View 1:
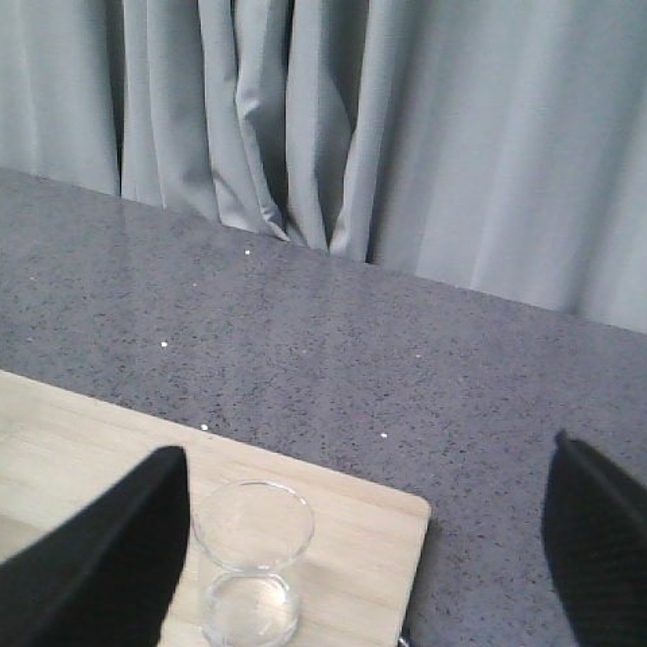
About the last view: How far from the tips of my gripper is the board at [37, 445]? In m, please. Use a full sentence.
Measured from the fingertips, the board at [37, 445] is 0.325 metres away.
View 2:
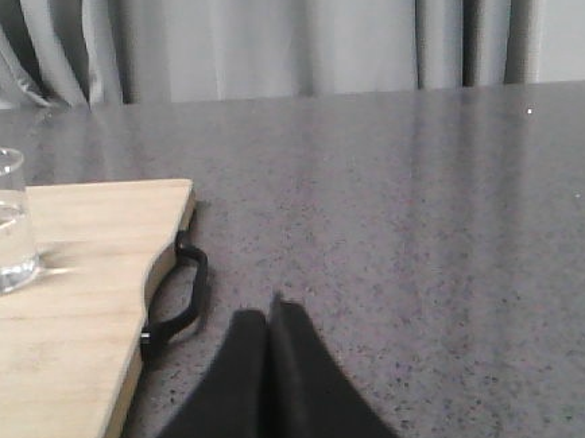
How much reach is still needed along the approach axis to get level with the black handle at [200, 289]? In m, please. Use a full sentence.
Counting only the direction the gripper points, the black handle at [200, 289] is ahead of the jaw tips by 0.192 metres.
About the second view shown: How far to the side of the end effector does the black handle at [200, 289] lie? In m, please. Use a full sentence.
The sideways correction needed to align the end effector with the black handle at [200, 289] is 0.035 metres to the left.
